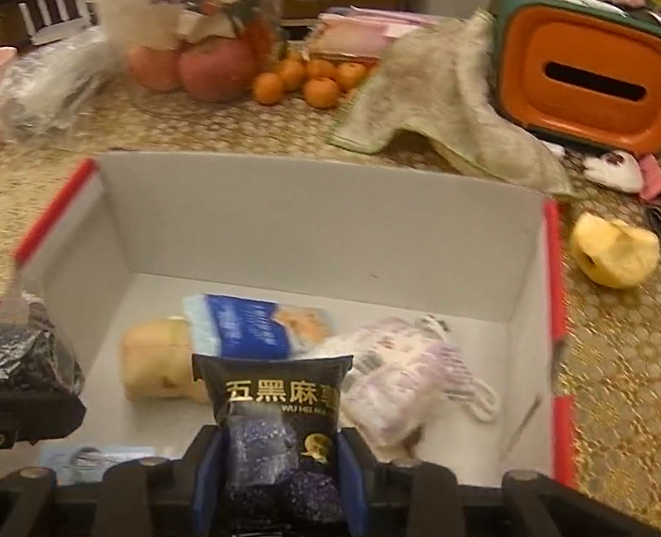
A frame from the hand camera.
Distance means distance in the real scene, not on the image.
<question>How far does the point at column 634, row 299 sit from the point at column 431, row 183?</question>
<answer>roughly 20.3 centimeters</answer>
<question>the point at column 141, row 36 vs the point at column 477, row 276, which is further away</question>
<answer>the point at column 141, row 36</answer>
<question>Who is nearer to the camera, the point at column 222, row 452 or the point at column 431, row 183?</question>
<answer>the point at column 222, row 452</answer>
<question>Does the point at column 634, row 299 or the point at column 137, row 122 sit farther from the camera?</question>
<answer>the point at column 137, row 122</answer>
